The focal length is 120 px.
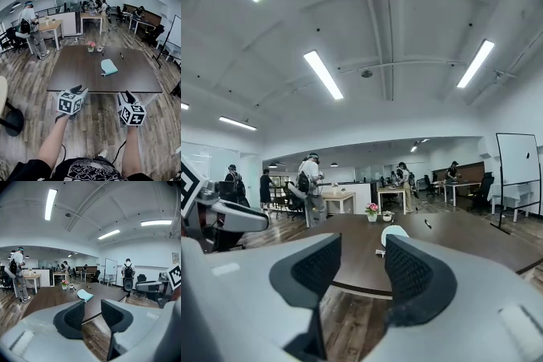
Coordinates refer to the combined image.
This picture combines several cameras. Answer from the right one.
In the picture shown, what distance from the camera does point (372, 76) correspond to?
7.292 ft

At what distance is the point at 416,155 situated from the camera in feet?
16.054

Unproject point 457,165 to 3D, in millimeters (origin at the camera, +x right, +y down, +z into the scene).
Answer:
(3554, -533, 3761)

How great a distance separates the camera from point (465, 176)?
3.403 metres

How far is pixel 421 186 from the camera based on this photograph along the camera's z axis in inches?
203.53

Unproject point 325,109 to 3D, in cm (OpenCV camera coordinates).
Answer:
(-116.0, -222.5, 335.6)

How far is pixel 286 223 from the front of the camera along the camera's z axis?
2.826m

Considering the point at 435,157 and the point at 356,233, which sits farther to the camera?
the point at 435,157

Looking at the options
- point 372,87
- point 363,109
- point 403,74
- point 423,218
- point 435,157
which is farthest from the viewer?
point 435,157

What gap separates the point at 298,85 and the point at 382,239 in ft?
11.776

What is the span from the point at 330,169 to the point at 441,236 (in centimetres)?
511.2

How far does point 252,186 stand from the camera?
365.5cm

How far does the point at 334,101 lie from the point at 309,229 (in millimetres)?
3667

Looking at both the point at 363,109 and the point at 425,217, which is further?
the point at 363,109

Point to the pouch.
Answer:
[394,233]

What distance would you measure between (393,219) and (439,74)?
3226mm

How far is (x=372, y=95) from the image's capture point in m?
2.917

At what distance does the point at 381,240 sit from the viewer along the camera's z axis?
56.9cm
